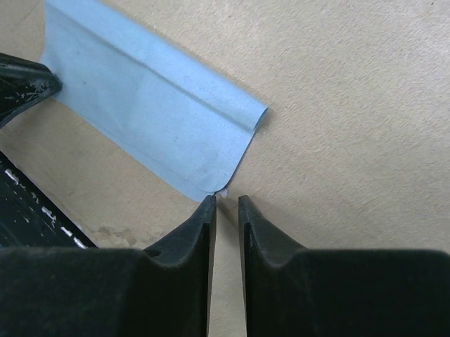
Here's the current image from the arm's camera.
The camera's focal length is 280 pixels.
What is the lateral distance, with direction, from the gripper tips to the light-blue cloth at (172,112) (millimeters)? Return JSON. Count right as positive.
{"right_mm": -30}
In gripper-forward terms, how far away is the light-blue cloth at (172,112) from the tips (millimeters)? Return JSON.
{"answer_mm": 39}
